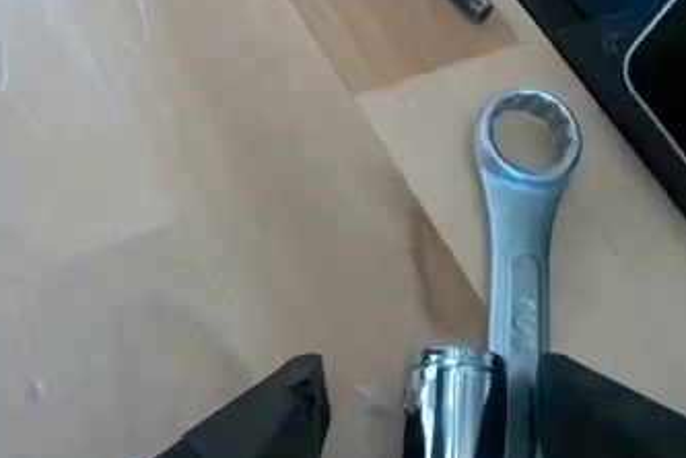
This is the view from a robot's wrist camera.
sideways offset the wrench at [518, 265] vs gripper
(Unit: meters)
Right: 0.017 m

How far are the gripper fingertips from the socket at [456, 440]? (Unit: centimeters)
1.3 cm

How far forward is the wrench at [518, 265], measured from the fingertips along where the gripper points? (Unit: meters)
0.022 m

